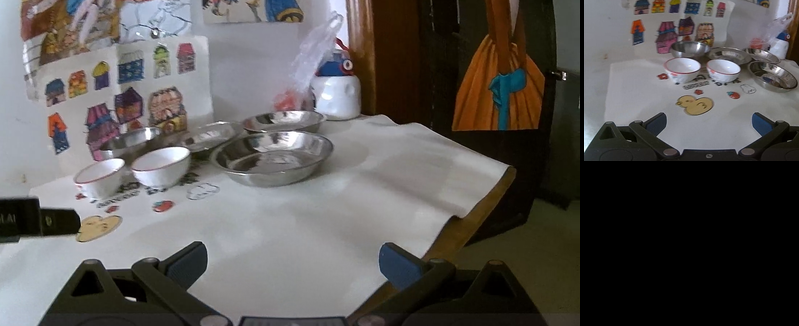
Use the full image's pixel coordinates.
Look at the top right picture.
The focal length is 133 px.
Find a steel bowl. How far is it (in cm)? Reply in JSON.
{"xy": [689, 48], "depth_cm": 43.4}
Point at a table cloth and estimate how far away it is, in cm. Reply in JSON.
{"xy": [636, 97], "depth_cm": 24.9}
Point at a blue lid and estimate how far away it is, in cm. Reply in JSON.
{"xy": [782, 36], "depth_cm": 53.1}
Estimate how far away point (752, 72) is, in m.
0.36
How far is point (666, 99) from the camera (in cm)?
26.4
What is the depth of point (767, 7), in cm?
56.5
